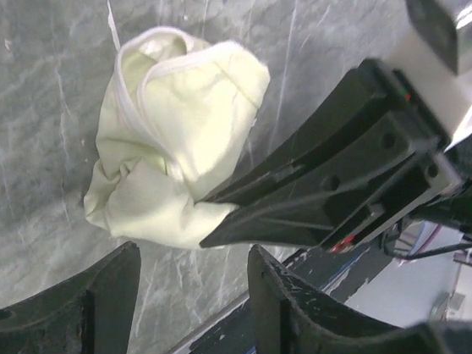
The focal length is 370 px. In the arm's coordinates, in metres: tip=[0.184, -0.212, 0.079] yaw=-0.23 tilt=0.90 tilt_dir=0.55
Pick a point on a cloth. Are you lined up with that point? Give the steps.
Cloth: at (186, 85)
Where the gripper would land if it went straight down: (138, 221)
Gap right in the picture ≈ 0.039 m
Gap up in the picture ≈ 0.063 m
Picture right, in the arm's axes = (cos(yaw), sin(yaw)) = (cos(-0.23), sin(-0.23)) = (0.974, -0.228)
Picture up, in the arm's axes = (-sin(yaw), cos(yaw)) = (0.228, 0.974)
Move = gap right × picture right + gap up × picture up = 0.039 × (0.974, -0.228) + 0.063 × (0.228, 0.974) = (0.052, 0.052) m
New position = tip + move = (0.184, -0.212) + (0.052, 0.052) = (0.236, -0.160) m
Distance to move = √(0.052² + 0.052²) = 0.074 m
Lined up (within 0.02 m)? 0.074 ≥ 0.02, so no
